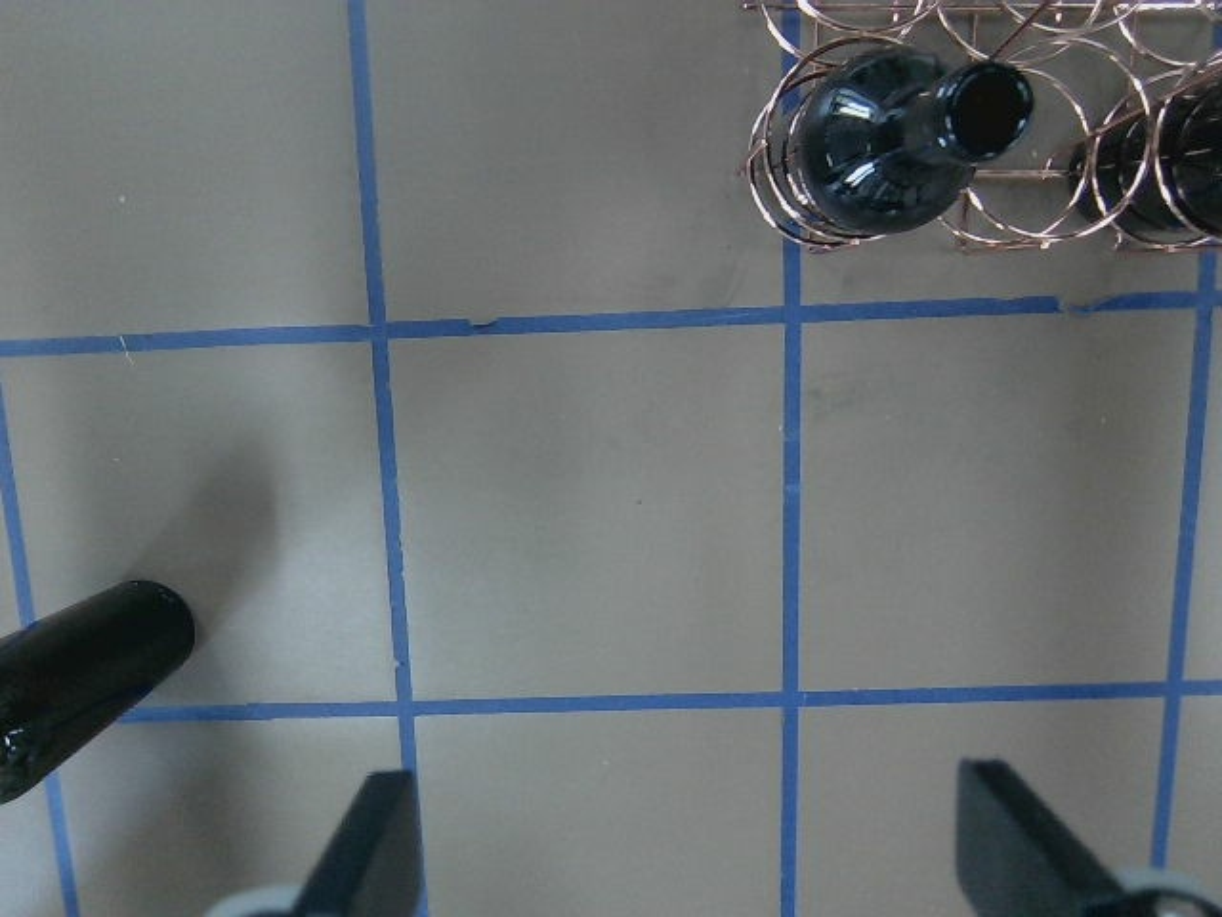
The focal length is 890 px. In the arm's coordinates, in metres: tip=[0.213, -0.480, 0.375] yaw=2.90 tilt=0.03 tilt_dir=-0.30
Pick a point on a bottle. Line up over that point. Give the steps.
Bottle: at (79, 667)
Where the gripper would land: (657, 484)
Offset right in the picture ≈ -0.301 m
Offset up in the picture ≈ -0.075 m
Picture right, in the arm's axes = (cos(yaw), sin(yaw)) = (cos(2.90), sin(2.90)) = (-0.971, 0.239)
Picture up, in the arm's axes = (-sin(yaw), cos(yaw)) = (-0.239, -0.971)
Move = offset right × picture right + offset up × picture up = -0.301 × (-0.971, 0.239) + (-0.075) × (-0.239, -0.971) = (0.310, 0.001) m
Target = tip + move = (0.213, -0.480) + (0.310, 0.001) = (0.523, -0.479) m
Distance to move = √(0.310² + 0.001²) = 0.310 m
Lined up already (within 0.02 m)? 0.310 ≥ 0.02, so no
